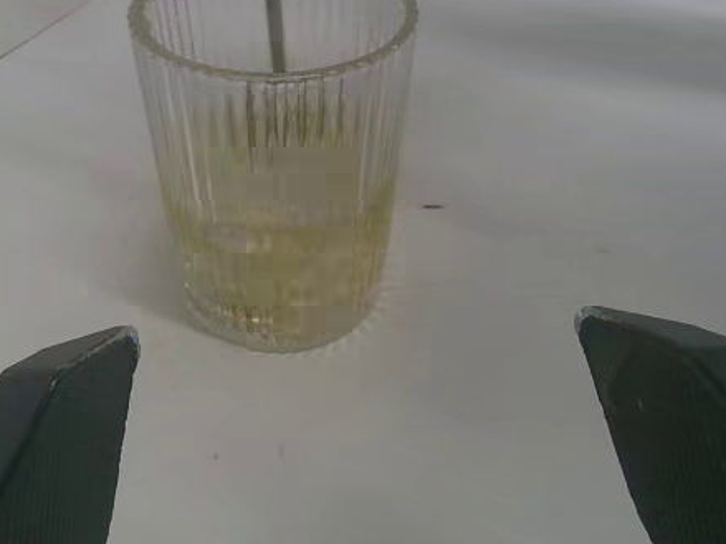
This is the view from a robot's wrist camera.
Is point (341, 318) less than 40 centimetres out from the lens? Yes.
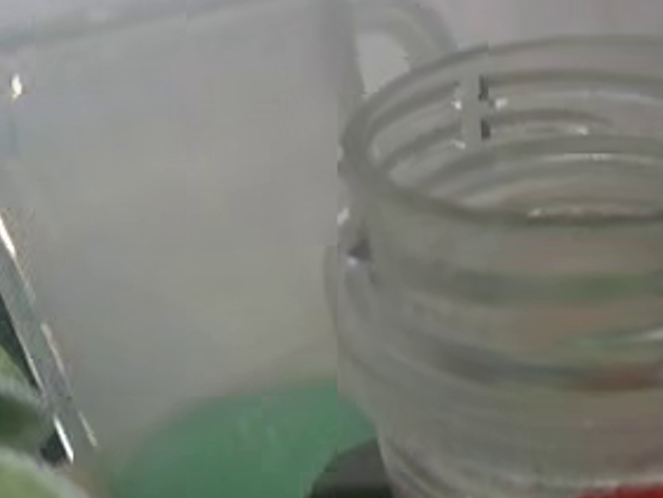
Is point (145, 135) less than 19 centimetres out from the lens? No.
